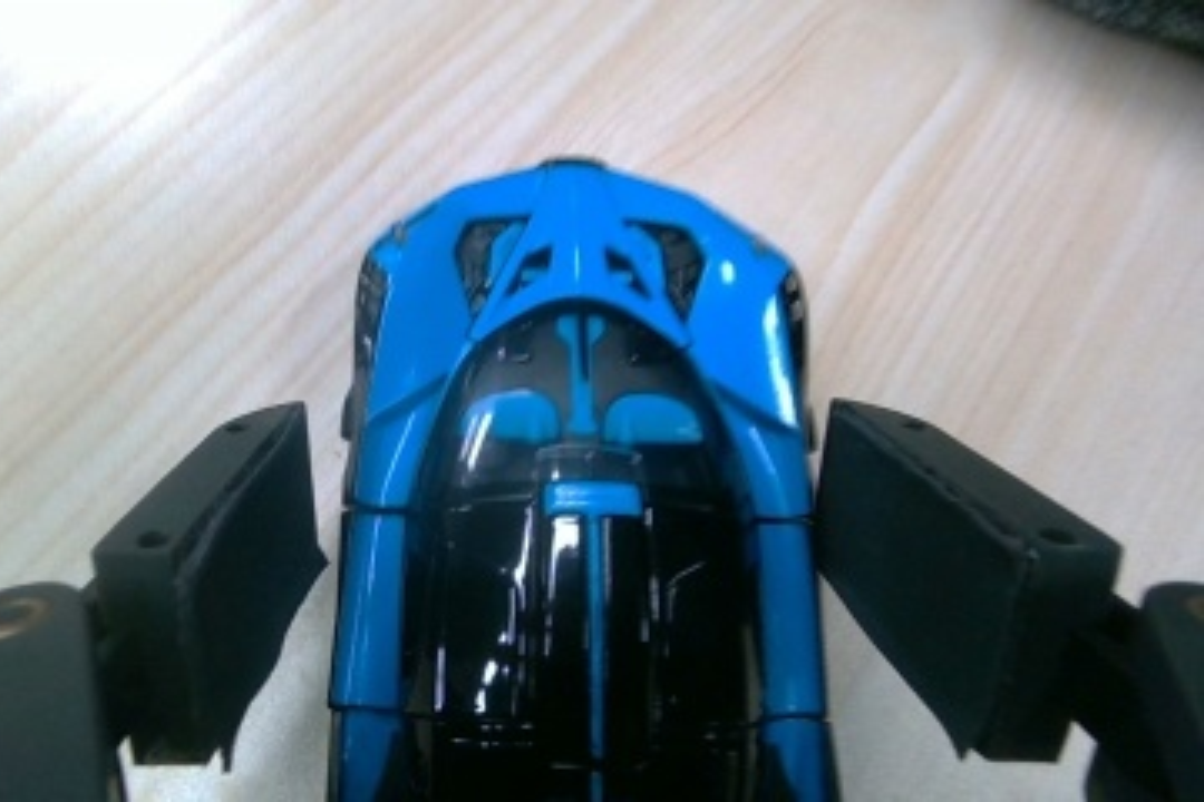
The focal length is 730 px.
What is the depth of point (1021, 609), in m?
0.061
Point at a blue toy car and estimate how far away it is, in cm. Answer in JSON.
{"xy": [576, 653], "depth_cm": 7.2}
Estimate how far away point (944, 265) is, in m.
0.137
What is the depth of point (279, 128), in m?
0.146
